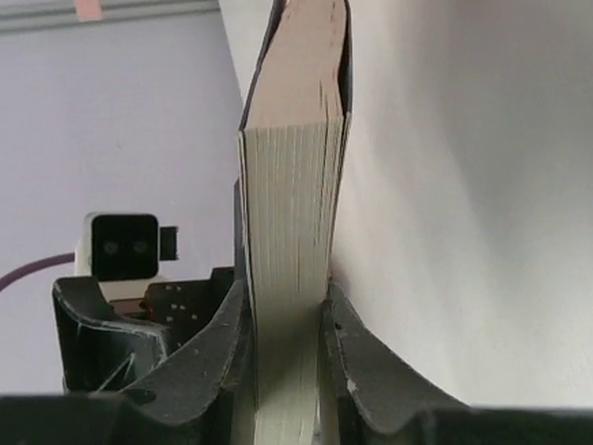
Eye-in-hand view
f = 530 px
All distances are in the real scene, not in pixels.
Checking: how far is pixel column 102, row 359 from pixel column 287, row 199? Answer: around 0.181 m
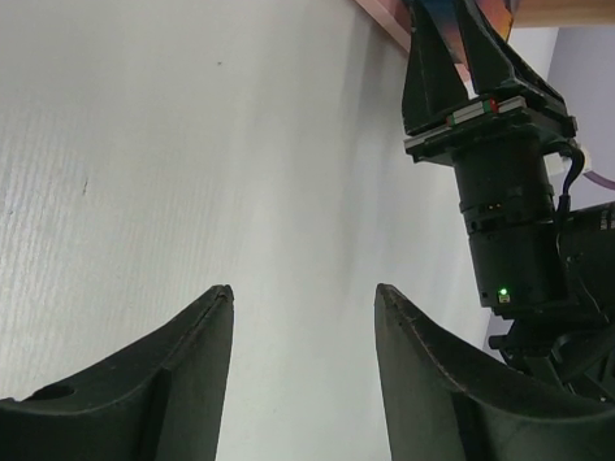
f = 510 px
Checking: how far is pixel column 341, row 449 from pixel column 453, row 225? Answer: around 0.282 m
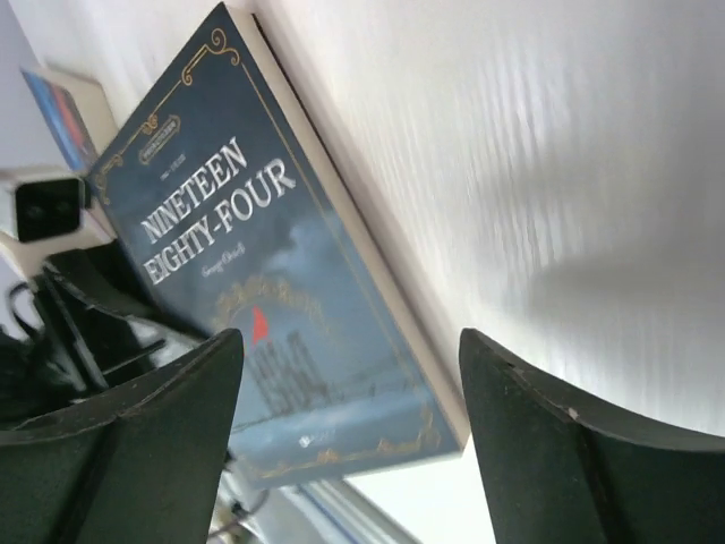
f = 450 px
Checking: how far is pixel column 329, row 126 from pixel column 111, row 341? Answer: around 0.193 m
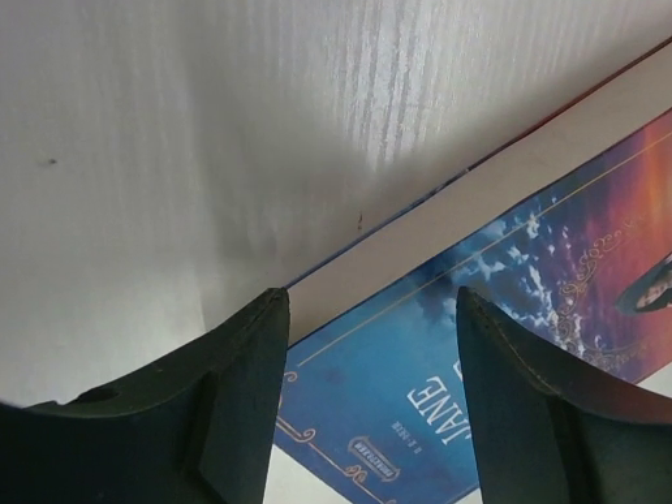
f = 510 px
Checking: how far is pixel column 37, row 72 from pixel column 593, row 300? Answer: around 0.179 m
